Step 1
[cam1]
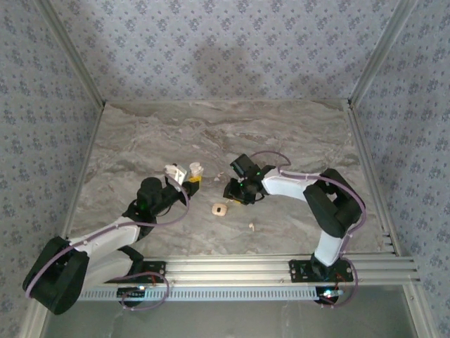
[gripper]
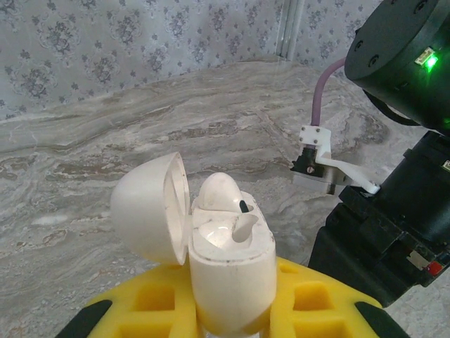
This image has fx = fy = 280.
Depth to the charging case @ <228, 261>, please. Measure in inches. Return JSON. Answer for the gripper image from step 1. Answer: {"estimate_in": 2.2}
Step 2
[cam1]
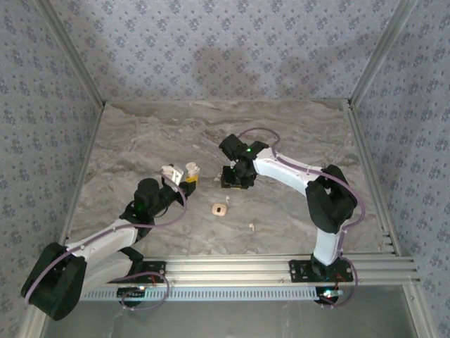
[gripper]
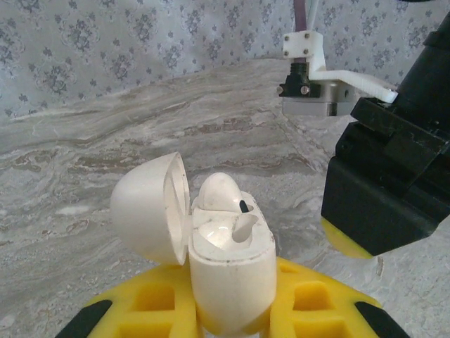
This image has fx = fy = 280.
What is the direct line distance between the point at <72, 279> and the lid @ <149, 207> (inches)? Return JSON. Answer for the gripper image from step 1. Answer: {"estimate_in": 9.2}
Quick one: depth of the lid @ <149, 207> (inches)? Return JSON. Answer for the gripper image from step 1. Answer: {"estimate_in": 2.3}
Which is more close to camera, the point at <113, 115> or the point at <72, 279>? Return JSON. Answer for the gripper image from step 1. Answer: {"estimate": "point at <72, 279>"}
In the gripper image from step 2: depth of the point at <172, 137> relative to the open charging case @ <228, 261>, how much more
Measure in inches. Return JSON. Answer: {"estimate_in": 14.4}
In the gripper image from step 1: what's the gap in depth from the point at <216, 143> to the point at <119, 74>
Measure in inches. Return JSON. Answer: {"estimate_in": 5.2}
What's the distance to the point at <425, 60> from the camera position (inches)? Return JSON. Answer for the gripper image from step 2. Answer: {"estimate_in": 5.5}
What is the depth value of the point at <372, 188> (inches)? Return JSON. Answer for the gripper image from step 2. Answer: {"estimate_in": 5.7}
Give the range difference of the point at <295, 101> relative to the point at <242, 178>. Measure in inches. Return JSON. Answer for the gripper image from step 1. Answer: {"estimate_in": 7.7}
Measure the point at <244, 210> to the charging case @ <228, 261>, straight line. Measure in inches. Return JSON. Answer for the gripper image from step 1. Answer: {"estimate_in": 1.0}
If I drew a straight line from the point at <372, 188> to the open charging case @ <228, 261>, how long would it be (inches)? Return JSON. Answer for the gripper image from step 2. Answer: {"estimate_in": 4.6}
